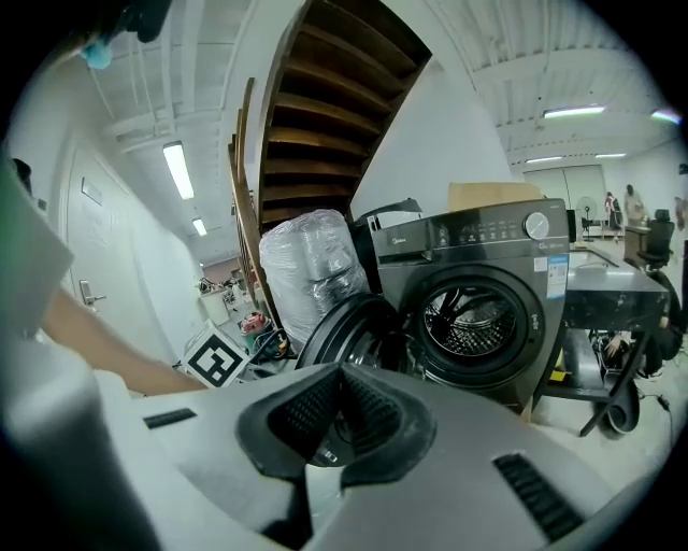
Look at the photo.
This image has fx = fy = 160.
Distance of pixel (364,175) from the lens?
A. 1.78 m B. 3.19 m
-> A
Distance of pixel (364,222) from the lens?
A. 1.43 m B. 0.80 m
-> A
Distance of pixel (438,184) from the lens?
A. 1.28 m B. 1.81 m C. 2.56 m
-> A
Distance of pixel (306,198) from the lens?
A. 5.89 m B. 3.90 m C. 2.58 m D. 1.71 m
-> D
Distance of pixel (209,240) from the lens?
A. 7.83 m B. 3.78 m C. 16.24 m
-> B
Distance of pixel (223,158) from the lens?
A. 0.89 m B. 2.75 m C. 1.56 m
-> C
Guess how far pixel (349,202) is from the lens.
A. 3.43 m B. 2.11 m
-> B
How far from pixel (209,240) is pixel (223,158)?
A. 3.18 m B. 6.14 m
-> A
